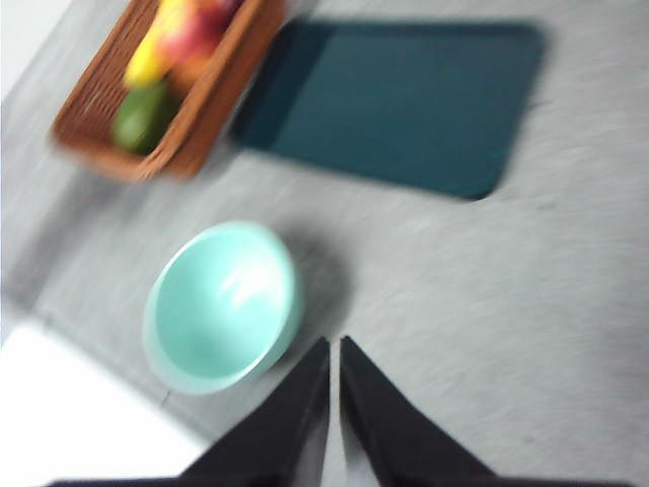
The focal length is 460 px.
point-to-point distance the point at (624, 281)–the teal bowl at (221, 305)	28.9 cm
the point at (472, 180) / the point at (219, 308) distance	22.4 cm
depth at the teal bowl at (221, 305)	38.0 cm
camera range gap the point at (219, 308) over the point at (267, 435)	30.3 cm
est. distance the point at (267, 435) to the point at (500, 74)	35.8 cm
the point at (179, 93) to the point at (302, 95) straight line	15.4 cm
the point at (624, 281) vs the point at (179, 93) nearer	The point at (624, 281)
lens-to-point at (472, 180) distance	33.6 cm
